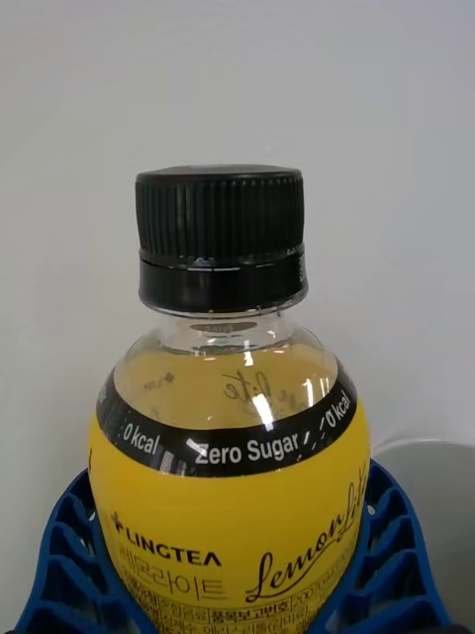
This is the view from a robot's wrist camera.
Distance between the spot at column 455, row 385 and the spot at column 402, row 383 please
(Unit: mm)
78

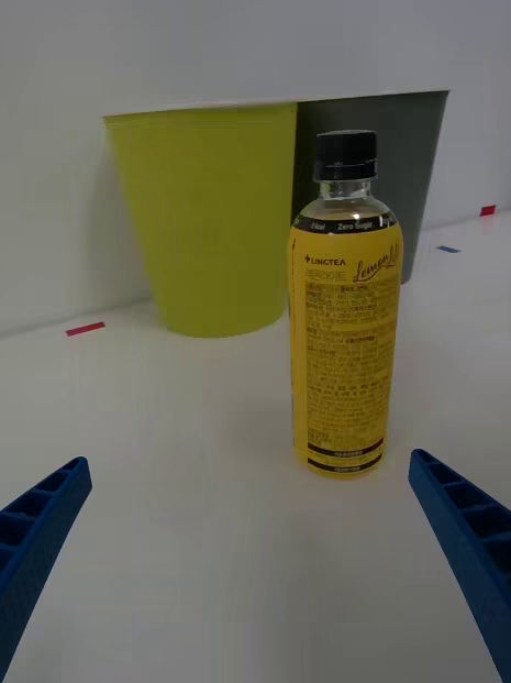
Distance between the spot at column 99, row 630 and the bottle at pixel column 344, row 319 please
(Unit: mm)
196

